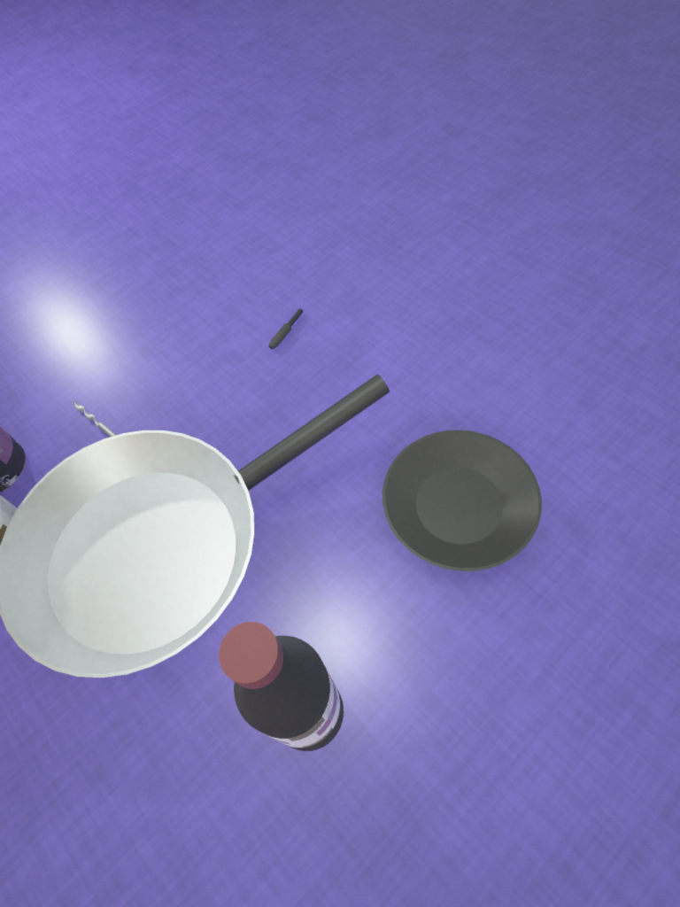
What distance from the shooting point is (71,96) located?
1.040m

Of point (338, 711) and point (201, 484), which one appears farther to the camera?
point (201, 484)

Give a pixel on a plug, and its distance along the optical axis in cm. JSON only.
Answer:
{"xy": [284, 330], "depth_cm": 69.9}

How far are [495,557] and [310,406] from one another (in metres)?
0.259

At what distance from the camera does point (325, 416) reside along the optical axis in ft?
1.856

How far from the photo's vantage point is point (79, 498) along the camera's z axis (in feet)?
1.977

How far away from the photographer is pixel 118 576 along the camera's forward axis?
563 mm

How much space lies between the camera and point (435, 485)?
22.98 inches

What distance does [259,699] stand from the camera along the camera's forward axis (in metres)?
0.328

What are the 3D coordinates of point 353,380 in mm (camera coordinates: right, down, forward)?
(16, -83, 665)

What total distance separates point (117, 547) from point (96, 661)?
0.113 m

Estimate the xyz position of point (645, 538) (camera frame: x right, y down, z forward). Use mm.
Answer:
(283, 79, 543)

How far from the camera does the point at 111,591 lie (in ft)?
1.824

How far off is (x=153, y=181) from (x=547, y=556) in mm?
781

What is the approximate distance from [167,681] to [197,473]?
7.96 inches

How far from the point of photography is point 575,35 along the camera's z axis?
3.287 ft

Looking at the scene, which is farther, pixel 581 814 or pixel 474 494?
pixel 474 494
